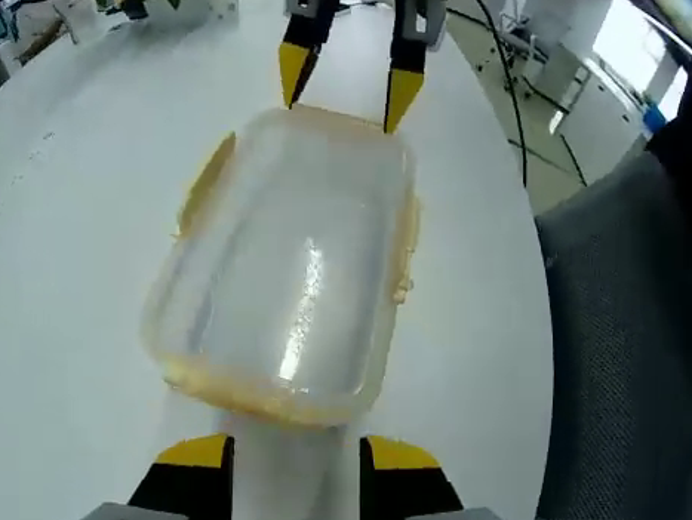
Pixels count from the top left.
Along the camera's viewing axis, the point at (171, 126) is 269 mm out.
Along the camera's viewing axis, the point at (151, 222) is 212 mm out.
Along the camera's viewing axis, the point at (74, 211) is 204 mm out.
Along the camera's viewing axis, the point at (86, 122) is 265 mm out.
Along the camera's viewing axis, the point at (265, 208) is 235 mm out.
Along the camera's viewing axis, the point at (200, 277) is 198 mm out.
